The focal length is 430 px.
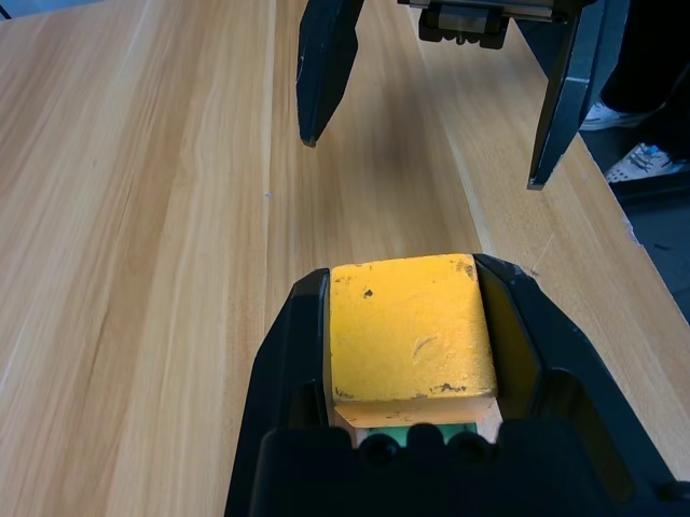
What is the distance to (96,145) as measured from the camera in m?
0.379

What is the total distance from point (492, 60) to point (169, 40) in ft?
1.113

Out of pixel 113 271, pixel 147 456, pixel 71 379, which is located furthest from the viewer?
pixel 113 271

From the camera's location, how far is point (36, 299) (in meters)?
0.296

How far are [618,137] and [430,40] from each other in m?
1.338

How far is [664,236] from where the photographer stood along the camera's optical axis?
1040 millimetres

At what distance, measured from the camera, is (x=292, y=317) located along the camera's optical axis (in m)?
0.104

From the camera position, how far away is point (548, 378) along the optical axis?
0.267 ft

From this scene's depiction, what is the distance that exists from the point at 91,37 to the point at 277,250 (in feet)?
1.333

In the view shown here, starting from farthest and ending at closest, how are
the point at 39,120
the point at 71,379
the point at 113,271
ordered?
the point at 39,120 → the point at 113,271 → the point at 71,379

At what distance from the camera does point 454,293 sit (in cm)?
11.6

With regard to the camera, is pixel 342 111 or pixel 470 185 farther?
pixel 342 111

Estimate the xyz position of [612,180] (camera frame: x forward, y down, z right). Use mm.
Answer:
(1110, -211, 701)

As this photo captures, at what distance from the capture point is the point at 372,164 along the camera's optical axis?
12.62 inches

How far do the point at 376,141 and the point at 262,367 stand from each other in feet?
0.893

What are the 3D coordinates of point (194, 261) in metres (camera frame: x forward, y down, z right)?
(0.295, 0.000, -0.105)

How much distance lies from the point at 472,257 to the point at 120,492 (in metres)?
0.220

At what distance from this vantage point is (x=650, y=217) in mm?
1071

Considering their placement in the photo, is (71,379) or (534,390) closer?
(534,390)

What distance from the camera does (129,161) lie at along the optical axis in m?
0.362

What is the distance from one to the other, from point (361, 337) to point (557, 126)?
9.1cm

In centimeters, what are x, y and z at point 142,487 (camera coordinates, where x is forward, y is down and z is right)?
(22.0, 11.9, -10.6)

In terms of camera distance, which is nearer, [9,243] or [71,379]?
[71,379]
